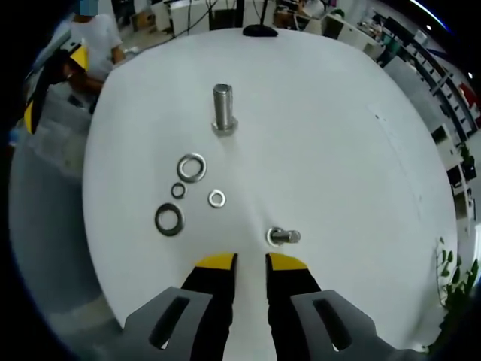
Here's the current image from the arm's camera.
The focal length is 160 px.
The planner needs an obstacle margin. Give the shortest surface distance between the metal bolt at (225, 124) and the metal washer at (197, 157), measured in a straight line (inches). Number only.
1.3
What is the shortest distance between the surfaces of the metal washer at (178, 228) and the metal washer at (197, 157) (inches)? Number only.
1.1
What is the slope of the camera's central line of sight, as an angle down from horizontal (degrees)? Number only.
71
